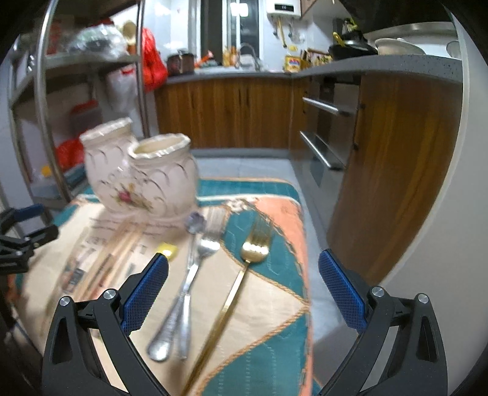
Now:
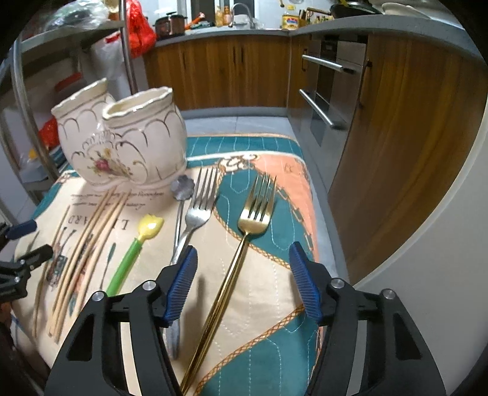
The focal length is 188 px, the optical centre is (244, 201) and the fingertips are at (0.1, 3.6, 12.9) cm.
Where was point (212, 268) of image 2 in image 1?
[219, 288]
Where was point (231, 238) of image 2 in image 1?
[235, 264]
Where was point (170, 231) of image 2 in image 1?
[183, 257]
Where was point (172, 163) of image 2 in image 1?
[186, 201]
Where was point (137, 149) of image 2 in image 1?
[159, 187]
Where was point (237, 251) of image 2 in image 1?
[239, 275]
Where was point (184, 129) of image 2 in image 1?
[197, 172]
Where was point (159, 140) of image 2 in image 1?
[178, 182]
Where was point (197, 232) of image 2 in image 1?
[207, 260]
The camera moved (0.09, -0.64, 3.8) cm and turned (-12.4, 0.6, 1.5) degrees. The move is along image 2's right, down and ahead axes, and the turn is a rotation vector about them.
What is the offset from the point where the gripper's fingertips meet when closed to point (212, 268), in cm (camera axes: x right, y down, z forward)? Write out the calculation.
Match in image 1: (219, 288)
Lens distortion: too large to triangulate
Depth ≈ 13.5 cm
Right of the camera ≈ -2.4 cm
Down from the camera ≈ 5.1 cm
From the fingertips = (right, down, depth) - fingertips = (-2.4, 5.1, 13.5) - (0.1, 3.6, 12.9) = (-2.5, 1.5, 0.6) cm
Would the fingertips close on that exact spot? maybe
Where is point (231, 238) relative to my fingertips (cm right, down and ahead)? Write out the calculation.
Match in image 1: (235, 264)
Lens distortion: too large to triangulate
Depth ≈ 15.4 cm
Right of the camera = (x - centre x) * depth / focal length = (231 - 244) * 15.4 / 188 = -1.1 cm
Down from the camera = (y - centre y) * depth / focal length = (238 - 201) * 15.4 / 188 = 3.0 cm
From the fingertips = (right, down, depth) - fingertips = (-1.1, 3.0, 15.4) - (0.1, 3.6, 12.9) = (-1.2, -0.6, 2.5) cm
Would the fingertips close on that exact spot? no
